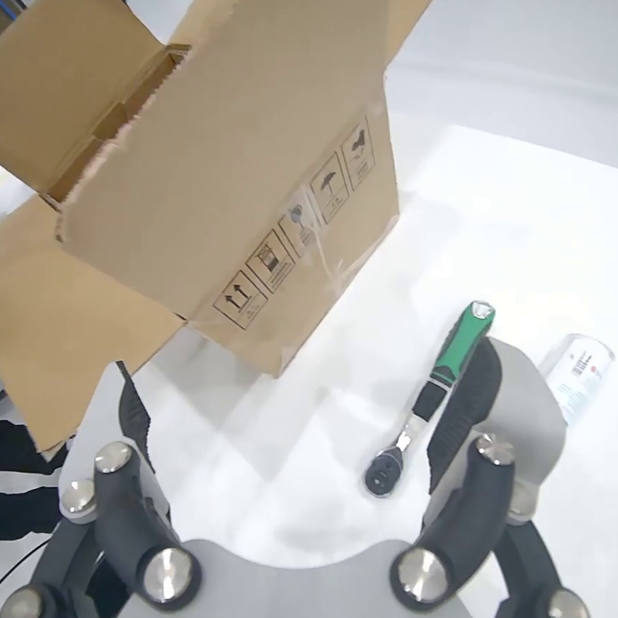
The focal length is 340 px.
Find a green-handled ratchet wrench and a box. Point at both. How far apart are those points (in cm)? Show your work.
Green-handled ratchet wrench: pixel (383, 473), depth ≈ 28.5 cm
Box: pixel (229, 172), depth ≈ 17.9 cm
Gap across the image ≈ 23.0 cm
Depth gap = 28.5 - 17.9 = 10.6 cm
Straight-line distance = √(gap across the image² + depth gap²) = √(23.0² + 10.6²) = 25.3 cm
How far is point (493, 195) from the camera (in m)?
0.363
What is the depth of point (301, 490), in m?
0.325
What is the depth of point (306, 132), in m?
0.208
